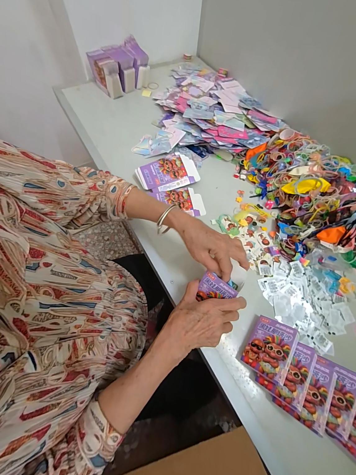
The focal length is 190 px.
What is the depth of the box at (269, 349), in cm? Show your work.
Edge pixels: (288, 326), (265, 378)
Physical size ≈ 10.0 cm
Size in the image = sqrt((288 - 265)^2 + (378 - 326)^2) = 57 px
Distance = focal length * physical size / size in the image = 190 * 10.0 / 57 = 33.3 cm
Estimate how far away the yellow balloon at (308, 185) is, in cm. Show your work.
Edge pixels: (281, 189), (330, 184)
Physical size ≈ 11.7 cm
Size in the image = sqrt((330 - 281)^2 + (189 - 184)^2) = 49 px
Distance = focal length * physical size / size in the image = 190 * 11.7 / 49 = 45.4 cm
